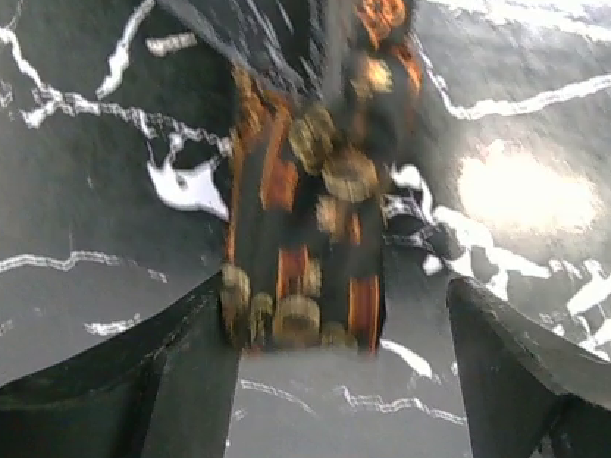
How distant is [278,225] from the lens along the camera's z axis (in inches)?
4.73

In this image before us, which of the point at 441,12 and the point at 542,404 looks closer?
the point at 542,404

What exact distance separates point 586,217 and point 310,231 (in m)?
0.080

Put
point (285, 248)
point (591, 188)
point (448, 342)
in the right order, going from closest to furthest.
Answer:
point (285, 248) → point (591, 188) → point (448, 342)

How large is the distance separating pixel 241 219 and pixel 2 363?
101 millimetres

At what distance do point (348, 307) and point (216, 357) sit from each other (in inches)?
1.14

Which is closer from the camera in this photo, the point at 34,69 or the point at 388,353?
the point at 34,69

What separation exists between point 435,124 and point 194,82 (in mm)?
59

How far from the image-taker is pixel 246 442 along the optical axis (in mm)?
186

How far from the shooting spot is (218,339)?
11.9 centimetres

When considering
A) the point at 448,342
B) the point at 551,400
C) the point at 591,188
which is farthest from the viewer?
the point at 448,342

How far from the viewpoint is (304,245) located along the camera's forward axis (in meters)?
0.120

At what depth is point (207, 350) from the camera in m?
0.111

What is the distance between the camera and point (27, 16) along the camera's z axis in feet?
0.437

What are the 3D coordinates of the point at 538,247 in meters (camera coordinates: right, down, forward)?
(0.064, 0.005, 0.152)

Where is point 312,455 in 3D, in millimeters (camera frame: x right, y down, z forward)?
(2, 74, 188)

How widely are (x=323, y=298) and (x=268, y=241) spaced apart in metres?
0.017

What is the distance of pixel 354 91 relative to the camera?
4.58 inches

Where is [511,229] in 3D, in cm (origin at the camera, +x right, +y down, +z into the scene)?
(5.6, 0.0, 15.0)

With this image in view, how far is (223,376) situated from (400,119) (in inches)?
2.62

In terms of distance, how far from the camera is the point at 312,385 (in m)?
0.175

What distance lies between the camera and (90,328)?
0.169 metres

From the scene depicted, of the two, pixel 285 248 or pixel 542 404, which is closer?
pixel 542 404
